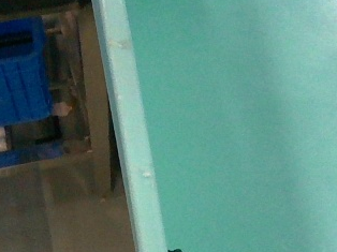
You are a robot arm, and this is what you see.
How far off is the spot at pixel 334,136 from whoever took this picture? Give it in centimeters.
about 18.0 cm
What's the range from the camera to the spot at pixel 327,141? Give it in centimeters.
about 17.9 cm
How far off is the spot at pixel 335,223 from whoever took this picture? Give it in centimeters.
about 17.4 cm
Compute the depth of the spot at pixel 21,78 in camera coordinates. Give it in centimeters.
about 81.3 cm
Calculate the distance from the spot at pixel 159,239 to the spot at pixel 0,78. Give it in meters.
about 0.799 m
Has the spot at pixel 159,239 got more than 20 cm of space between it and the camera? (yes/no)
no
